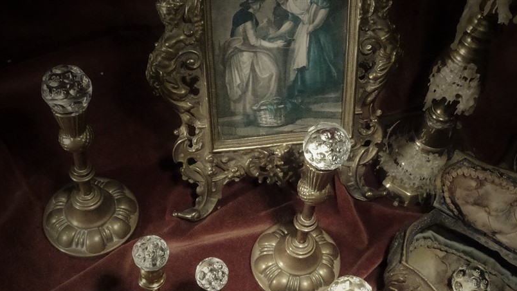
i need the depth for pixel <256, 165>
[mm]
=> 952 mm.
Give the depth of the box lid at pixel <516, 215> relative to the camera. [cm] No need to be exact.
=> 94 cm.
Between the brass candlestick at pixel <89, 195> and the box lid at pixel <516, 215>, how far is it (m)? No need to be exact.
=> 0.46 m.
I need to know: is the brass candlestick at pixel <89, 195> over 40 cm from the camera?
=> Yep.
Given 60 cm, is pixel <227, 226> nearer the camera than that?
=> Nope.
